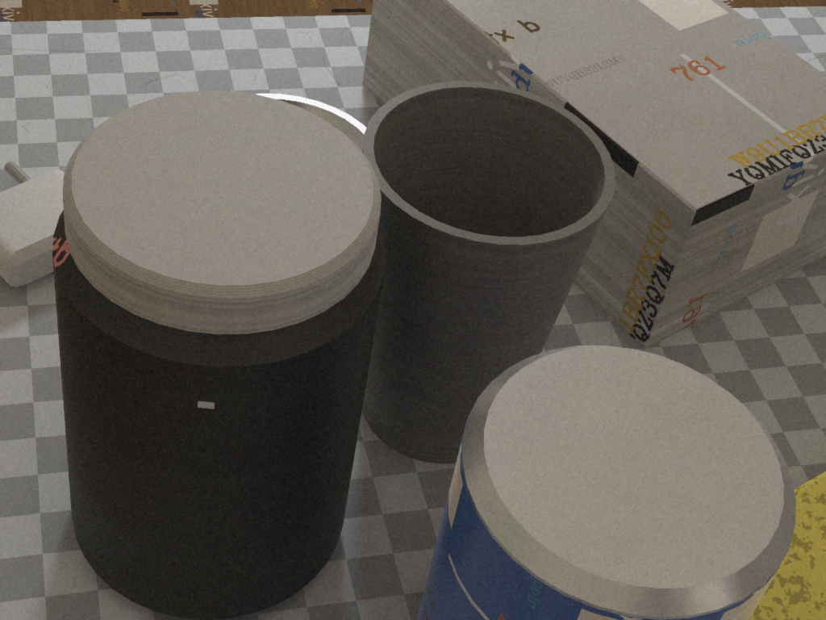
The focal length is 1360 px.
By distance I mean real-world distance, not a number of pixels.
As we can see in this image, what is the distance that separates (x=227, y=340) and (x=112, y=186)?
4.4 centimetres

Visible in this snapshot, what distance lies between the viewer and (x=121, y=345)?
0.299m

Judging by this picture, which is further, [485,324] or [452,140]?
[452,140]

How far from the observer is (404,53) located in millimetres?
527

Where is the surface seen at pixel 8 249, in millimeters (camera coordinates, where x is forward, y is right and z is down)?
(445, -133, -20)

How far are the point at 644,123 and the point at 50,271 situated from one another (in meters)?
0.206

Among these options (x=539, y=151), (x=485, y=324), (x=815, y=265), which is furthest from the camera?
(x=815, y=265)

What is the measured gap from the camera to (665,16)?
1.664 ft

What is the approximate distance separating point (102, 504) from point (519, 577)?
0.406 feet

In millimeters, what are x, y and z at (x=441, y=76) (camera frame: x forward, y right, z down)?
(513, 11, -88)

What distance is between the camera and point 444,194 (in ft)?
1.363

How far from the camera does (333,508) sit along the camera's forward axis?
36.8 centimetres

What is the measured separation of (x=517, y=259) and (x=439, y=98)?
0.216ft

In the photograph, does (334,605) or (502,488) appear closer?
(502,488)

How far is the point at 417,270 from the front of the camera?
36.2 centimetres

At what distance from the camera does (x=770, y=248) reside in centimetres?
48.4

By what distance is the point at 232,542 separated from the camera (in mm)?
345
